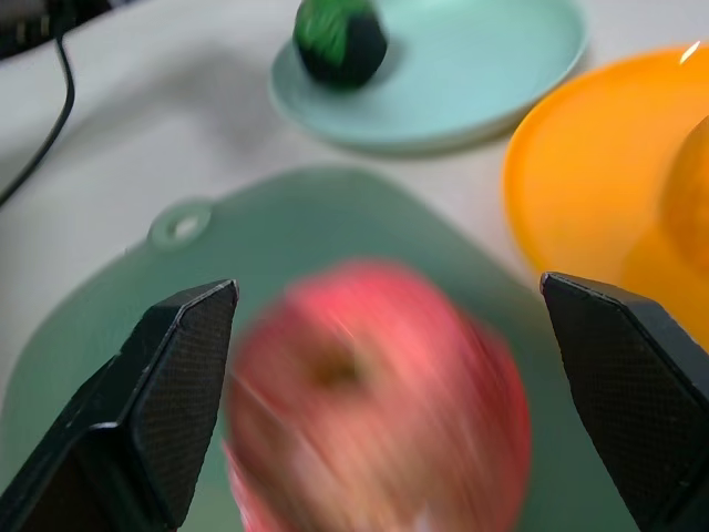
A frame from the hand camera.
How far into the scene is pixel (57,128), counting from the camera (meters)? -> That's 0.345 m.
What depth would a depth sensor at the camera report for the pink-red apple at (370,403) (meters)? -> Roughly 0.101 m.
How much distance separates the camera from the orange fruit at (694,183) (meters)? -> The orange fruit at (694,183) sits about 0.166 m away.
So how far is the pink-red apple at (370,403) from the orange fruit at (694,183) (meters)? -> Estimated: 0.157 m.
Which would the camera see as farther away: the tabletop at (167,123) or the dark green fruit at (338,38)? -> The tabletop, by depth.
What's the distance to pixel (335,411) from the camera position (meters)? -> 0.101 m from the camera.
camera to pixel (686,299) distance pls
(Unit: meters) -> Depth: 0.166 m.
